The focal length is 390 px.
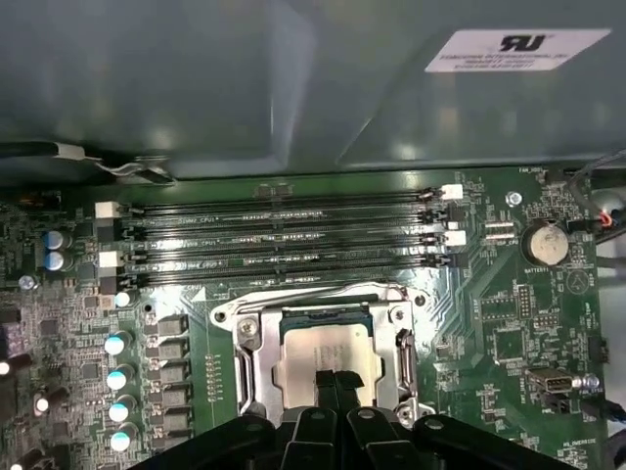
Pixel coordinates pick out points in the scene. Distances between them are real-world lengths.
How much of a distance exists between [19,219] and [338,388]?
0.155 metres

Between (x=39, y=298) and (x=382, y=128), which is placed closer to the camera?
(x=382, y=128)

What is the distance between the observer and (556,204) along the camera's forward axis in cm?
19.5

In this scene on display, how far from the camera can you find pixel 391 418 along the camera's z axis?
114 mm

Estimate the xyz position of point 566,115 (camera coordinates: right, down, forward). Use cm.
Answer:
(8.1, -3.9, 12.1)

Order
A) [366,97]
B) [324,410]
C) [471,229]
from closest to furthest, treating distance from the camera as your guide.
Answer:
[366,97] < [324,410] < [471,229]

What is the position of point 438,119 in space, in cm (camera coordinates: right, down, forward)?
(3.9, -3.7, 11.9)

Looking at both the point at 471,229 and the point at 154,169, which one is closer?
the point at 154,169

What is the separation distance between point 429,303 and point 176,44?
0.156 meters

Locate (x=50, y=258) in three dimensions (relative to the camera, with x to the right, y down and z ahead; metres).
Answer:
(-0.110, 0.008, 0.162)

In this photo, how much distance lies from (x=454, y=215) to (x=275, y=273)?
8.5 centimetres

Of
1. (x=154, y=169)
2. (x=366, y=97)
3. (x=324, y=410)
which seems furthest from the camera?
(x=154, y=169)

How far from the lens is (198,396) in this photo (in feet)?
0.577

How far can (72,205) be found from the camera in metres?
0.172

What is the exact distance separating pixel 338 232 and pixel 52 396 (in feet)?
0.465

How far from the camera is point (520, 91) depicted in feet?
0.323

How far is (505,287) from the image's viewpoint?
7.55 inches

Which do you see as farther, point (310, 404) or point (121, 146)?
point (310, 404)

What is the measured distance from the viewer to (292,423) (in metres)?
0.114

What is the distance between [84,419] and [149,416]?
2.8cm

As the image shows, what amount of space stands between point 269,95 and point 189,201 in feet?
0.294

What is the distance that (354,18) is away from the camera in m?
0.063

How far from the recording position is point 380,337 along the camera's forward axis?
0.582 ft
